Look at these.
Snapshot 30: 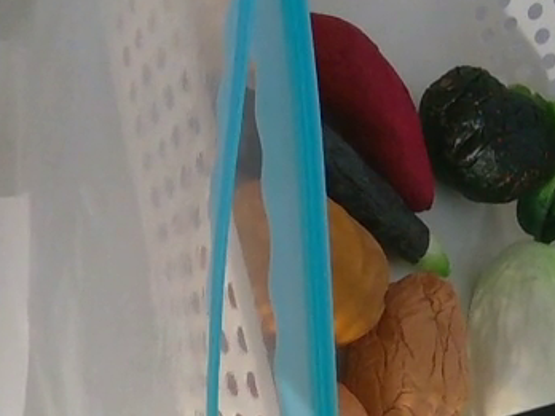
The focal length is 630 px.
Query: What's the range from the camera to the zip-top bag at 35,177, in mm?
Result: 240mm
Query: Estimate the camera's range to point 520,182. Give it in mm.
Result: 345mm
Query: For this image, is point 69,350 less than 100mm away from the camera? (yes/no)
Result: No
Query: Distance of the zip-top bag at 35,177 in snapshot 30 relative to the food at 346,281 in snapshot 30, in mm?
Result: 129mm
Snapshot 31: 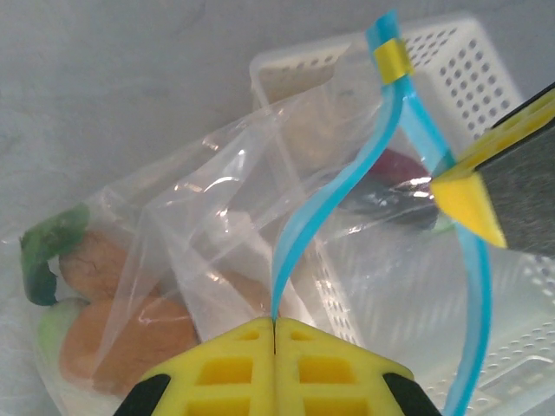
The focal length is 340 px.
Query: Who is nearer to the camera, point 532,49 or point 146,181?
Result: Point 146,181
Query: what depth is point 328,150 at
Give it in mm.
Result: 347mm
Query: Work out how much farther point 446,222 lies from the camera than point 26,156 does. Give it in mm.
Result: 57mm
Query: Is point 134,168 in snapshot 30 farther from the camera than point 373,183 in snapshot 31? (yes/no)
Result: No
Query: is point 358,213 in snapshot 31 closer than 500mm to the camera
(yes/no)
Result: Yes
